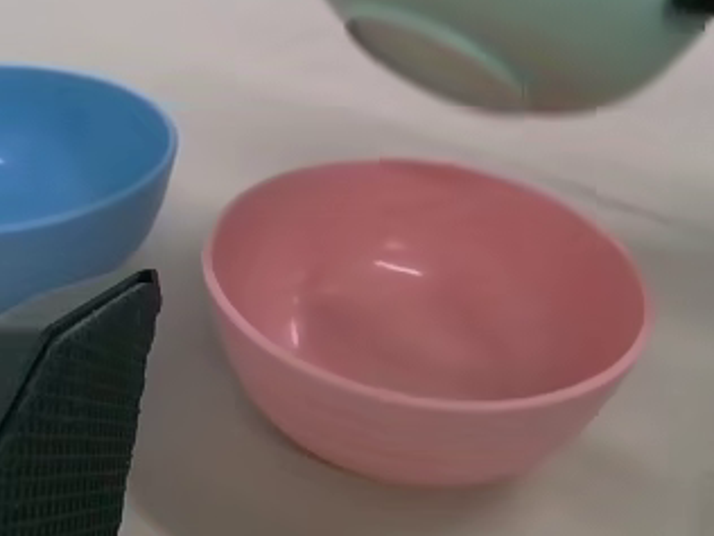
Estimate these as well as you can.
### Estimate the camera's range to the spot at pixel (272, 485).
24.8 cm

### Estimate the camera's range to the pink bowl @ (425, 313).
30.9 cm

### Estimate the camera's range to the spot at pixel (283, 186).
30.3 cm

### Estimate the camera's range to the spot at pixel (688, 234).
39.5 cm

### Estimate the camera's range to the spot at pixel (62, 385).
7.6 cm

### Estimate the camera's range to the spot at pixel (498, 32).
20.9 cm

